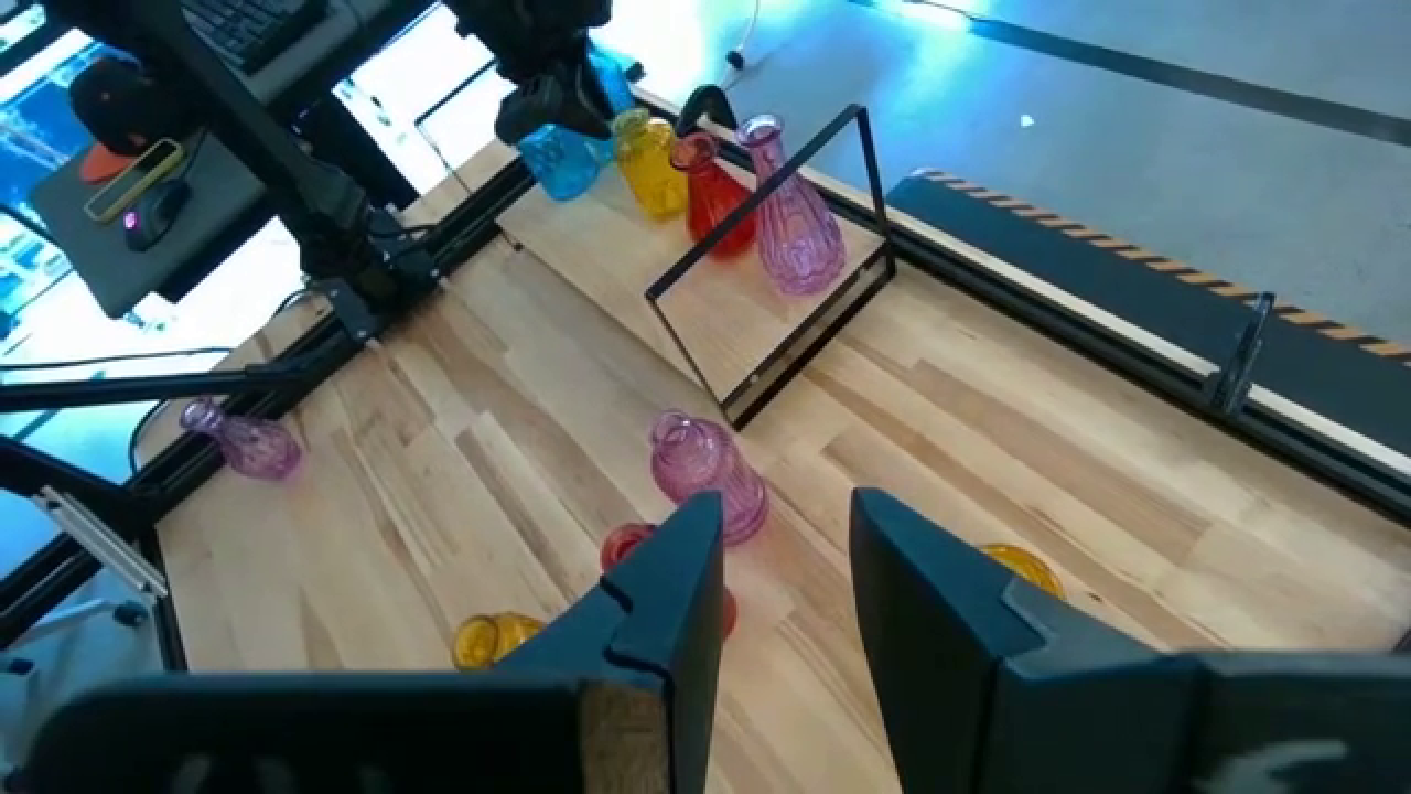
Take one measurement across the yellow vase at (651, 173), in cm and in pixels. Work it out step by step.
True span: about 10.1 cm
Edges: (634, 108), (664, 217)
Apparent span = sqrt((664 - 634)^2 + (217 - 108)^2) = 113 px
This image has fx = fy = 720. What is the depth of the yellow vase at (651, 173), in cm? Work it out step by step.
Depth = focal length * true span / apparent span = 720 * 10.1 / 113 = 64.4 cm
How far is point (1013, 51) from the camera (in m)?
2.027
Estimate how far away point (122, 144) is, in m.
1.082
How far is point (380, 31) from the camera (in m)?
1.038
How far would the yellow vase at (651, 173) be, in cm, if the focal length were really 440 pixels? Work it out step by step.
Depth = focal length * true span / apparent span = 440 * 10.1 / 113 = 39.3 cm
